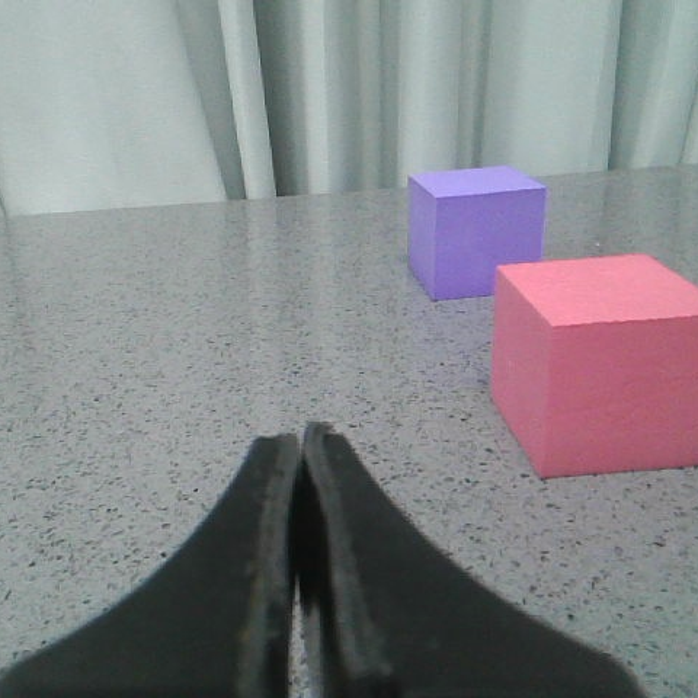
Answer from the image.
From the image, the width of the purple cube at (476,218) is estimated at 7.7cm.
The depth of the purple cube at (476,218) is 38.4cm.
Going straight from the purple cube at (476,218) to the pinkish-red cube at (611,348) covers 16.6cm.
